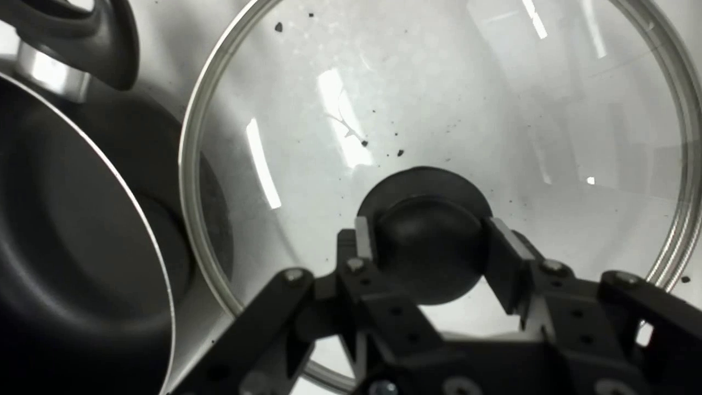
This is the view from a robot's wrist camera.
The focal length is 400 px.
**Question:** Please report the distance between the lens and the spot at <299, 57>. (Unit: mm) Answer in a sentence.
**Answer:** The camera is separated from the spot at <299, 57> by 259 mm.

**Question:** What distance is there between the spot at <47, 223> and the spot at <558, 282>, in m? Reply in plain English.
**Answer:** Straight-line distance, the spot at <47, 223> to the spot at <558, 282>: 0.368 m.

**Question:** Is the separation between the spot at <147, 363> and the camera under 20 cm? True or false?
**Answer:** false

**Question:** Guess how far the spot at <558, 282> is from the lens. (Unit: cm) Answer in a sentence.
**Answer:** From the viewpoint of this photo, the spot at <558, 282> is 11.8 cm away.

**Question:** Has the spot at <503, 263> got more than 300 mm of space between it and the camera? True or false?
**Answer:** false

